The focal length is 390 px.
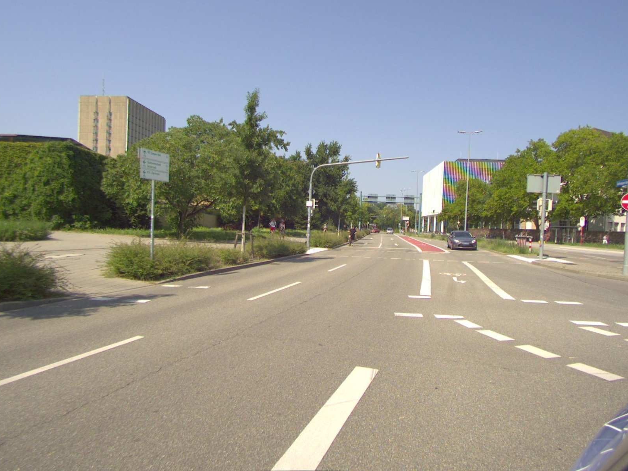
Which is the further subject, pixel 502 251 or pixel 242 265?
pixel 502 251

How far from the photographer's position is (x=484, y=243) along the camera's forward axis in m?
31.6

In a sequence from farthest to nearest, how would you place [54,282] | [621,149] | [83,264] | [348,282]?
[621,149] → [83,264] → [348,282] → [54,282]

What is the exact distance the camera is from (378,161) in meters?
23.9

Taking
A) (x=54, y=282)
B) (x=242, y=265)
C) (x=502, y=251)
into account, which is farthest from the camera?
(x=502, y=251)

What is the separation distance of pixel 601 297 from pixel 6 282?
12131 millimetres

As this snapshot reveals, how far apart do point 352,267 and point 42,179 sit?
2266 cm

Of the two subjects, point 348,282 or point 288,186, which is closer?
point 348,282

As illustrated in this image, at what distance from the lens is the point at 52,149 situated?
26.1m

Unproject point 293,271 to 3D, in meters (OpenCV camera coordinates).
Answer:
(-0.69, 1.16, 13.00)

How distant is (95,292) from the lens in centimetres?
817

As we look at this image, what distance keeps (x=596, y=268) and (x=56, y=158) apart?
101 ft

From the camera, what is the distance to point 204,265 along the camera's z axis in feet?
43.3

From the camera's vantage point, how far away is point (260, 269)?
1339 cm

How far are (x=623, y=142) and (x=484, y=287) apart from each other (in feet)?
184

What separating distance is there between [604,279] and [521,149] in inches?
2866

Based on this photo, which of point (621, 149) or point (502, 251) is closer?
point (502, 251)

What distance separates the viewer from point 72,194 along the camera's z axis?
26.0 meters

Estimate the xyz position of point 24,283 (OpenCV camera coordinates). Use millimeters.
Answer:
(-5231, 826, 6905)

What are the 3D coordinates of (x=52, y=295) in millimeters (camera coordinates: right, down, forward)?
(-5174, 1139, 7583)

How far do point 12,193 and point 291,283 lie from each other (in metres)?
25.6

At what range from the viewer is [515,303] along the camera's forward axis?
8.02 meters

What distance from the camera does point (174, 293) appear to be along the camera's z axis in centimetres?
843
